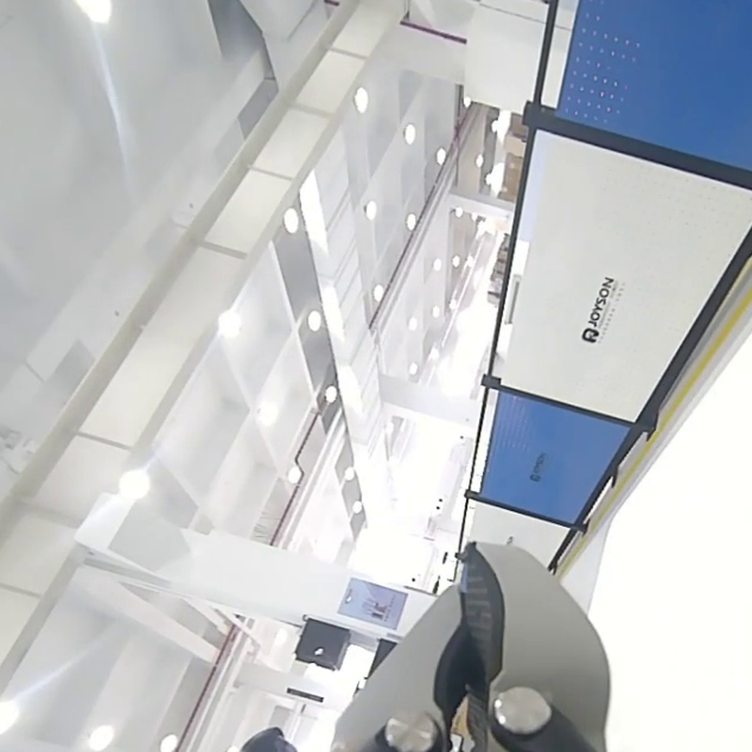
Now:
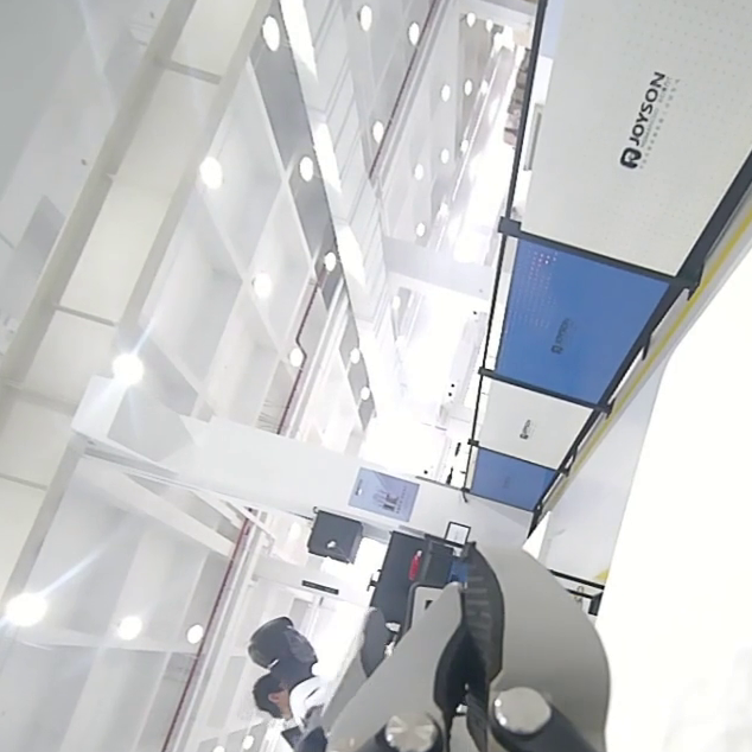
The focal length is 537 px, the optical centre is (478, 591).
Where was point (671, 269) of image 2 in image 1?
[631, 417]
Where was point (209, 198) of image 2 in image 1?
[226, 344]
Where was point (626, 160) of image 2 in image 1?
[587, 337]
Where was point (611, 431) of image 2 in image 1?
[586, 549]
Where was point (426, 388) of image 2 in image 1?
[415, 502]
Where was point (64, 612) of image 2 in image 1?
[34, 721]
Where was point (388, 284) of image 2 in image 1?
[383, 412]
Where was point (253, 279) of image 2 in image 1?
[259, 408]
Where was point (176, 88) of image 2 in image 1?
[207, 261]
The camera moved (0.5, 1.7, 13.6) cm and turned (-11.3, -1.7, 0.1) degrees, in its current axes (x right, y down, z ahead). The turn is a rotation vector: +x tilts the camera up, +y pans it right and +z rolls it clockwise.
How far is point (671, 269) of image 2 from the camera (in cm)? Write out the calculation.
Same point in image 1: (631, 417)
Lens distortion: small
Corrected for the turn = (631, 417) rotated by (11.3, 1.7, -0.1) degrees = (663, 287)
Disparity in y = 287 - 269 = 18 px
Pixels from centre = 287 - 591 = -304 px
Depth = (focal length * move down - pixels from centre * move ahead) / disparity = (537 * 1.7 - (-304) * 13.6) / 18 = (912.9 - (-4134.4)) / 18 = 5047.3 / 18 = 280.4 cm
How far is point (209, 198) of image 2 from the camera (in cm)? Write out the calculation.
Same point in image 1: (226, 344)
Lens distortion: too large to triangulate
Depth by eye ~ 619.1 cm
